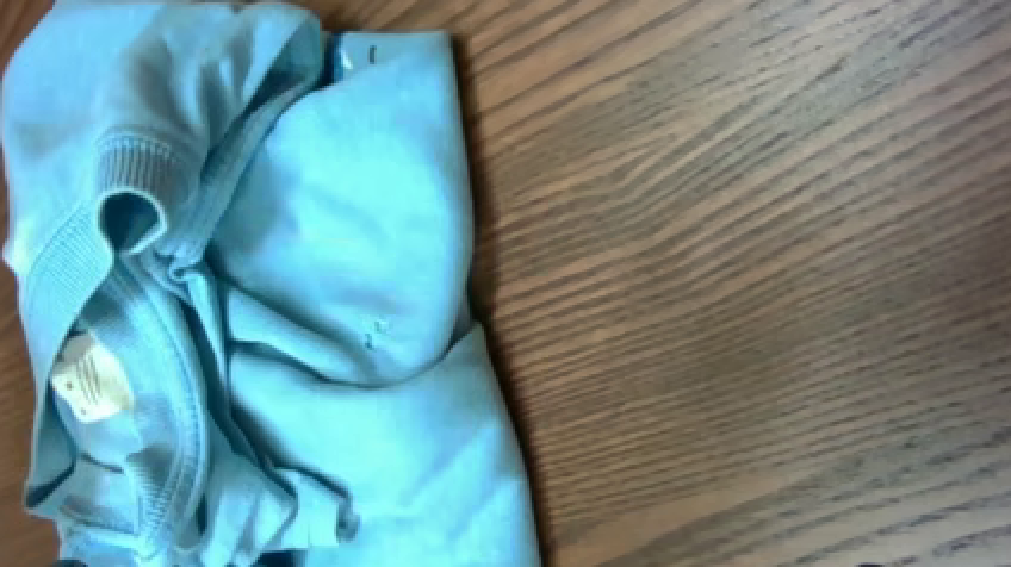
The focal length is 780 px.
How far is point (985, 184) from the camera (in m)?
0.164
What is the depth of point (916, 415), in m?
0.181
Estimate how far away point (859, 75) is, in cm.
17.1
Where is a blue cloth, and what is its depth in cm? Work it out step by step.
Position in the image: (289, 499)
Endpoints: (36, 393), (476, 322)
Apparent size = √((476 - 36)² + (393 - 322)²) = 446 px
Physical size ≈ 13.4 cm
Distance = focal length × physical size / apparent size = 780 × 13.4 / 446 = 23.4 cm
